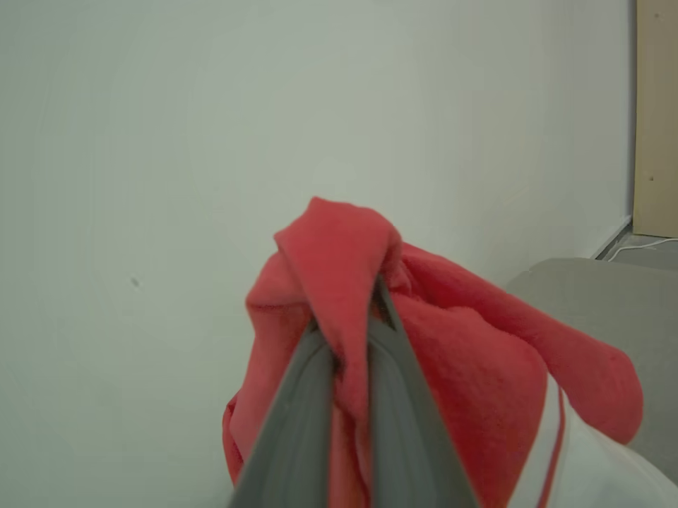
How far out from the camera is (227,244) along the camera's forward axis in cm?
42.7

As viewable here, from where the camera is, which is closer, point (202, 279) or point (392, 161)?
point (202, 279)

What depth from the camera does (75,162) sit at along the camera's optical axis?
341mm

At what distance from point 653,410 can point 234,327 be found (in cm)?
46.5

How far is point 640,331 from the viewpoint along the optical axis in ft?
1.44

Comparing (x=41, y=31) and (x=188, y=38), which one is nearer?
(x=41, y=31)

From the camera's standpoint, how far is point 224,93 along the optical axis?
0.41m

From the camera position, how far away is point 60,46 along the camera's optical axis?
324 mm

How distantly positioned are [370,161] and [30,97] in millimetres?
399

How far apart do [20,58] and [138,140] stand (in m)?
0.12

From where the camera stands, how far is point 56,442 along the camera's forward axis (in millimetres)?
357

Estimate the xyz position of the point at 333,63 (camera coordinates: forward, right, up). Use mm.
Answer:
(472, -8, 268)

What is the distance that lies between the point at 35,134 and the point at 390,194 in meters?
0.44

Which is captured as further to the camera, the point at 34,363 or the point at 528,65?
the point at 528,65

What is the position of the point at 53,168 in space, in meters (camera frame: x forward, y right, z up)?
(0.333, -0.282, 0.084)

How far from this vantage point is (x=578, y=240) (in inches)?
34.27

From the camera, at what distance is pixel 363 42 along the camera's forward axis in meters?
0.49

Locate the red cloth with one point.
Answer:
(349,281)
